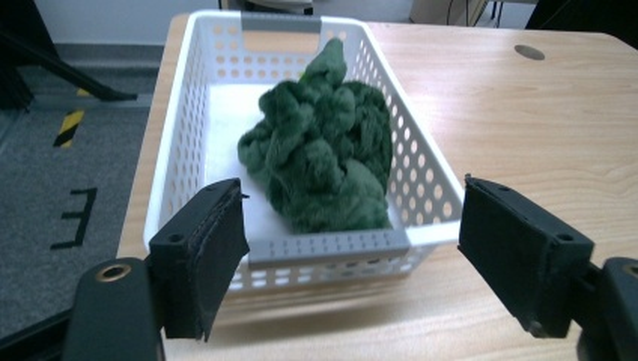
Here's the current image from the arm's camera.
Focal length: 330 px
Q: Can you see a crumpled dark green fuzzy cloth? Answer in JSON.
A: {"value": true}
Q: Point to the can, then give the depth in millimetres. Answer in JSON.
A: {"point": null, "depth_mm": null}
